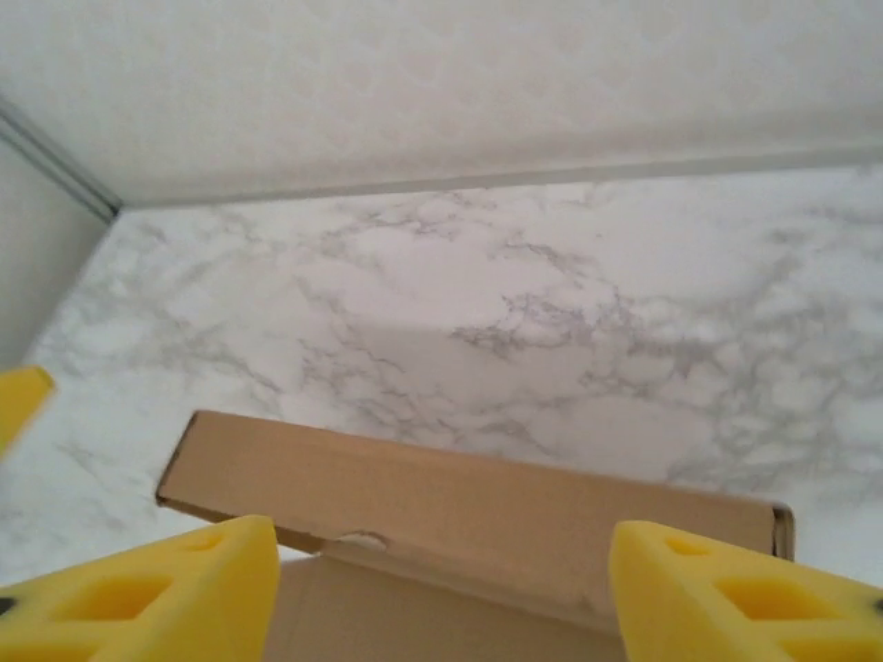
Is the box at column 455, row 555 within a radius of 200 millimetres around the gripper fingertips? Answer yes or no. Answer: yes
